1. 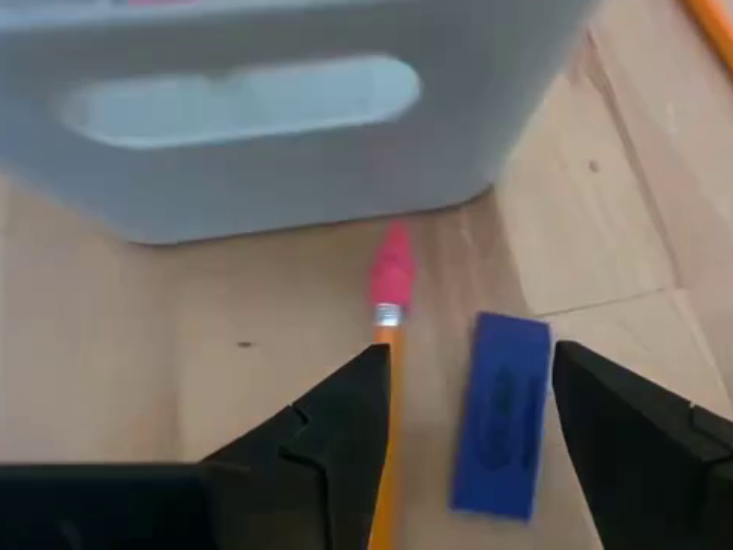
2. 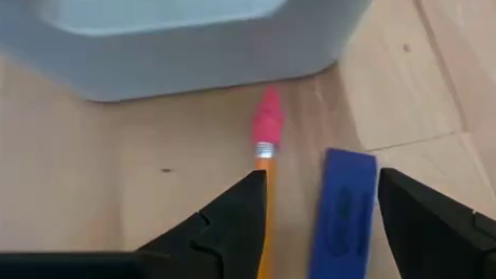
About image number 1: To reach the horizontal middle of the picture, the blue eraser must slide left.
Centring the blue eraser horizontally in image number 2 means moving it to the left.
